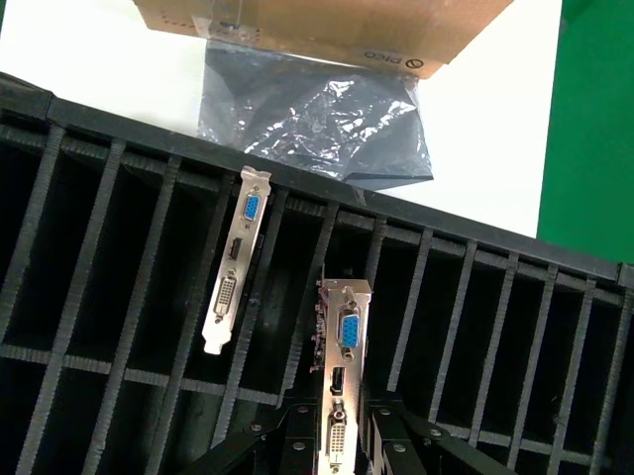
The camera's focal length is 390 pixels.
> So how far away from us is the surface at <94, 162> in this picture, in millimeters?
Roughly 275 mm.
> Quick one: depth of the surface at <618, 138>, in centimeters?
Roughly 70.1 cm.
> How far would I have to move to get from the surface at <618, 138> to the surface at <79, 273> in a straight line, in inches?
Roughly 33.9 in.
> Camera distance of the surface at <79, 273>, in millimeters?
Roughly 255 mm.
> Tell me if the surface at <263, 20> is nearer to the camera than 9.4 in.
No.
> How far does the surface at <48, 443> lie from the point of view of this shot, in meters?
Roughly 0.258 m.
